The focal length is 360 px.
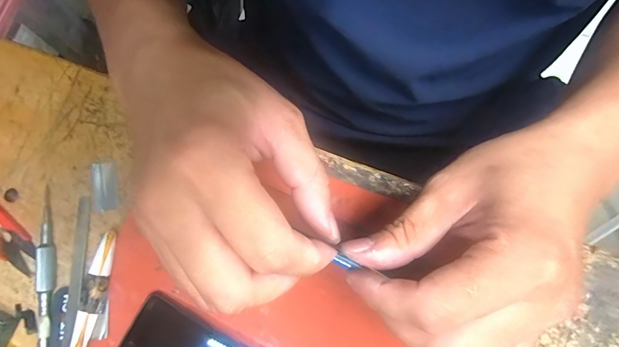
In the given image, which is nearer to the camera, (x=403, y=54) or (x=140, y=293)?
(x=140, y=293)

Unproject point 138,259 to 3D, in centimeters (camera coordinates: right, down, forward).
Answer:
(-12.6, 6.3, 25.3)

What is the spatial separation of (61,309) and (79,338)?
0.031 metres

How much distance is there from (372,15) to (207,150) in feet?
0.643

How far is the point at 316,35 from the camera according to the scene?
0.296 meters

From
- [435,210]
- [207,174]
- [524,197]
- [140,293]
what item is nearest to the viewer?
[207,174]

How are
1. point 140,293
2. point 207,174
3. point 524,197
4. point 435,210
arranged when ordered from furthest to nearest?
point 140,293 → point 435,210 → point 524,197 → point 207,174

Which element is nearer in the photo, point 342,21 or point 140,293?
point 140,293

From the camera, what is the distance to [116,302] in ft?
0.805

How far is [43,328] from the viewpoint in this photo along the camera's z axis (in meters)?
0.236

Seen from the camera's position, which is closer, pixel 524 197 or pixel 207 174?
pixel 207 174

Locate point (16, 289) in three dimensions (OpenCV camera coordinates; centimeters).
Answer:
(-21.7, 8.6, 24.9)

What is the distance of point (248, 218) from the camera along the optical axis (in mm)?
129

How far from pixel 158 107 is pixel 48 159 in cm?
18.9

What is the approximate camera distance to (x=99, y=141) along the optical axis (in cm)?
27.5

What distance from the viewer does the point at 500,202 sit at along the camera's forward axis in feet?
0.522

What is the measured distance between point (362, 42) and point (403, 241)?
17.7cm

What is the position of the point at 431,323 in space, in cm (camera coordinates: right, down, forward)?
(4.9, 6.0, 14.4)

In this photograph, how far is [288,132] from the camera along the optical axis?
0.169 meters

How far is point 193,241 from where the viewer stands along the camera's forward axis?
13.8 centimetres

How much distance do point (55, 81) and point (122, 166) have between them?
0.094 metres

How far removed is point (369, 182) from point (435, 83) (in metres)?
0.108

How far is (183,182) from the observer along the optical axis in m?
0.128
